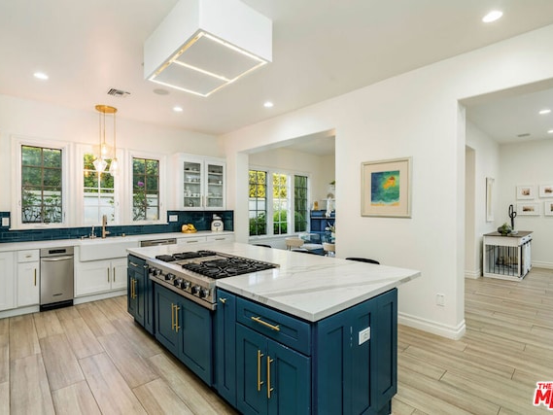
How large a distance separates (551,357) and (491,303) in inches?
60.6

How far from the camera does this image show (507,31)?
2.59 m

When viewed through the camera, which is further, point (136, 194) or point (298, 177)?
point (298, 177)

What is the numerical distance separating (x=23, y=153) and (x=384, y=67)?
4.88m

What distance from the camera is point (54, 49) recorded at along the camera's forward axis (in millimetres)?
2752

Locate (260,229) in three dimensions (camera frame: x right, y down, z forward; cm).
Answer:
(-38, 54, 700)

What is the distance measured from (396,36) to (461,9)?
503 millimetres

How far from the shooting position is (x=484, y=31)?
2585mm

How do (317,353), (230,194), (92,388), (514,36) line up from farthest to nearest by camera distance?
(230,194)
(514,36)
(92,388)
(317,353)

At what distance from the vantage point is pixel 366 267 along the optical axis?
2359mm

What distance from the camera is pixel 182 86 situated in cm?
265

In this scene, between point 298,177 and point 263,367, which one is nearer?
point 263,367

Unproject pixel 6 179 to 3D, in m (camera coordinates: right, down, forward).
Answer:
(-3.68, -0.38, 3.89)

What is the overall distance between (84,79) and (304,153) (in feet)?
17.9

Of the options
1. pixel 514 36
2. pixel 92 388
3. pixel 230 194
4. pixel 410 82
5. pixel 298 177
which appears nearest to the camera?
pixel 92 388

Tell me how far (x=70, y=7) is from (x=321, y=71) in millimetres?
2348

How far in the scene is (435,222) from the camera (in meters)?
3.18

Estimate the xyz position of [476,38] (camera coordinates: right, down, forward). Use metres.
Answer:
(1.80, -1.53, 2.69)

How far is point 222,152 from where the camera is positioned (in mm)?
6237

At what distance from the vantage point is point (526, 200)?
679cm

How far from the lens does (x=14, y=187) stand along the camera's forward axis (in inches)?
155

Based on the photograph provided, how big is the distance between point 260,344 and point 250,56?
2.00 meters

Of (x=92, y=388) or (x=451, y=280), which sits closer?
(x=92, y=388)
